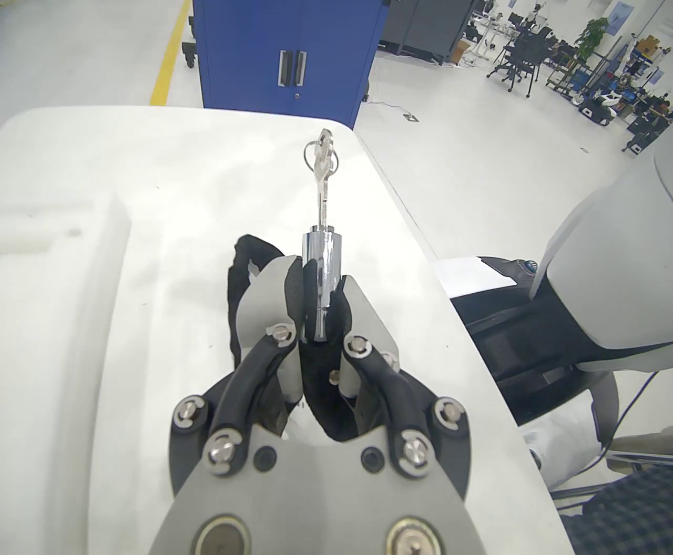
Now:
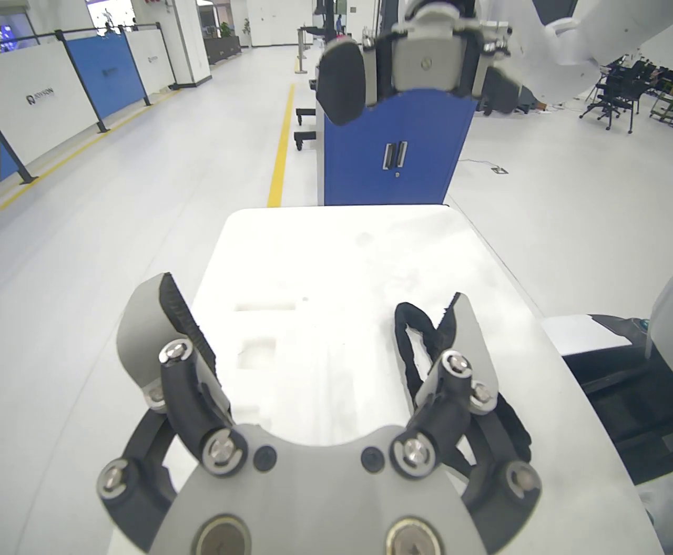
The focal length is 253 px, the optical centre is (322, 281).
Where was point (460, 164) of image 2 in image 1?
[372, 105]
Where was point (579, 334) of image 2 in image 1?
[468, 276]
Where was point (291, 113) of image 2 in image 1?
[184, 22]
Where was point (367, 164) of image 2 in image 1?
[258, 75]
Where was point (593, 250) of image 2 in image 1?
[484, 201]
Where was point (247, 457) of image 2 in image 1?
on the gripper
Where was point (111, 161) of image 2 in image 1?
out of view
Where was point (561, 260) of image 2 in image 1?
[457, 209]
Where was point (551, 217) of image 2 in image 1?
[452, 168]
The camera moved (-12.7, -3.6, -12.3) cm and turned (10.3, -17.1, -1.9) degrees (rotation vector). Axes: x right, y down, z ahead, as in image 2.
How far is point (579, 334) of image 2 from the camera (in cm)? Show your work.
Match in image 1: (468, 276)
Lens distortion: too large to triangulate
Depth by eye ≈ 67.4 cm
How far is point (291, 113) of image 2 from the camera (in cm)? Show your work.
Match in image 1: (184, 22)
Lens distortion: too large to triangulate
Depth by eye ≈ 339.0 cm
